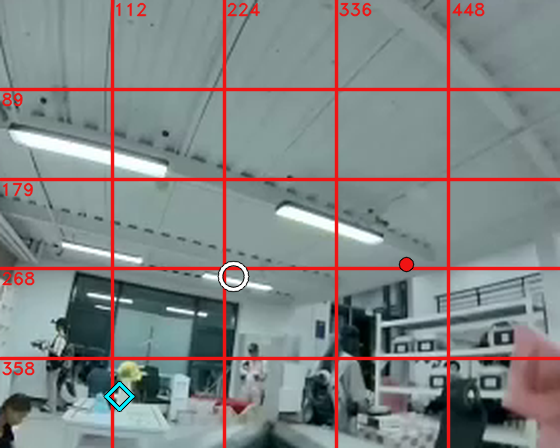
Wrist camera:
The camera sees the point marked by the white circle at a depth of 15.6 ft.
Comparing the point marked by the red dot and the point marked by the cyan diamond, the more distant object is the point marked by the red dot.
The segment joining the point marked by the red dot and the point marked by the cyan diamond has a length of 13.9 ft.
